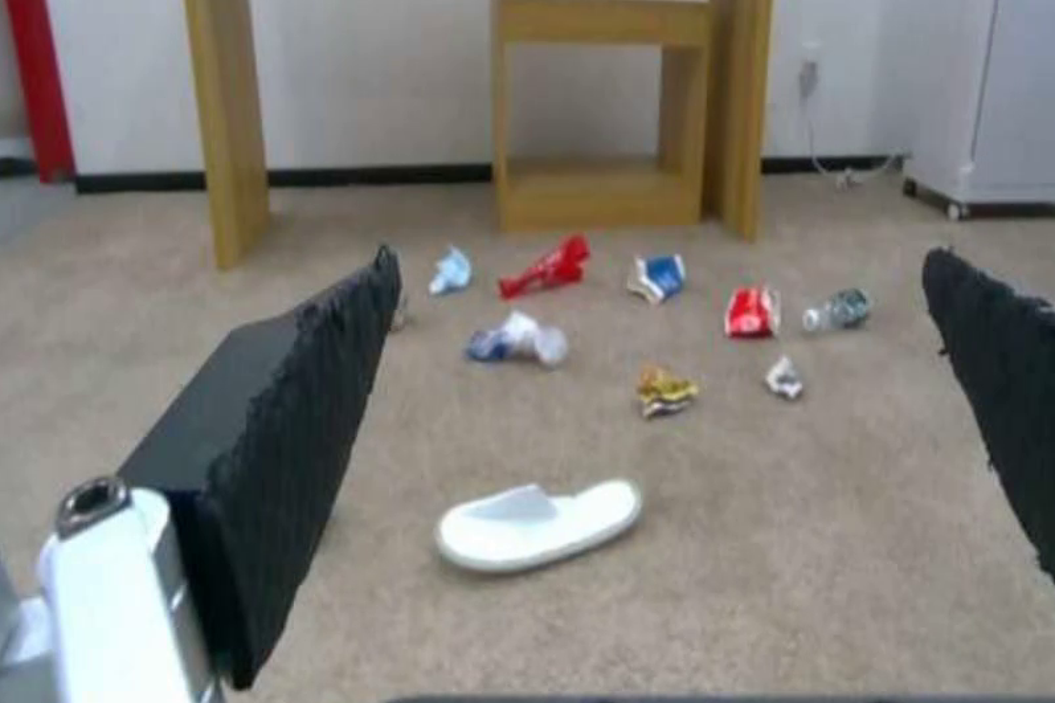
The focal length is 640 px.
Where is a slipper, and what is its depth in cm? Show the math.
Pixel: (516, 531)
Edges: (441, 551), (640, 495)
Apparent size = √((640 − 441)² + (551 − 495)²) = 207 px
Physical size ≈ 25.2 cm
Distance from the camera = focal length × physical size ÷ apparent size = 640 × 25.2 ÷ 207 = 77.9 cm
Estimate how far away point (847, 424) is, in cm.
102.7
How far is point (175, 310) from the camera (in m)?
1.282
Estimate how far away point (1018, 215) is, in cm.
209.8
